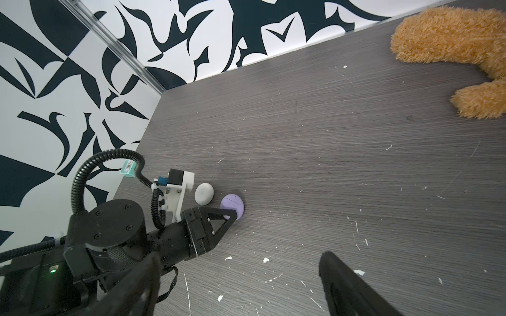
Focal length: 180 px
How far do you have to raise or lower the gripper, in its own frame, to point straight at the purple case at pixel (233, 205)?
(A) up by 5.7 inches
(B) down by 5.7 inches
(B) down by 5.7 inches

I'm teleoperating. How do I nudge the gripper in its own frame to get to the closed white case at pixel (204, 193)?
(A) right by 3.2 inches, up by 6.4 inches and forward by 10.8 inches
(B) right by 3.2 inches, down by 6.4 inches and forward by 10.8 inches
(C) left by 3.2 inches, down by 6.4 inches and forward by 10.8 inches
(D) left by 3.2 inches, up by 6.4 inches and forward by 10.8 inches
(C) left by 3.2 inches, down by 6.4 inches and forward by 10.8 inches

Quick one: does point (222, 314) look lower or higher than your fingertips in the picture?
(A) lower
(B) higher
(A) lower

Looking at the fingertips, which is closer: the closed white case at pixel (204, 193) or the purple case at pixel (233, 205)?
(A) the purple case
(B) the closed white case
(A) the purple case

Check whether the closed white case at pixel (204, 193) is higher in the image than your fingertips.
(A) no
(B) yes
(B) yes

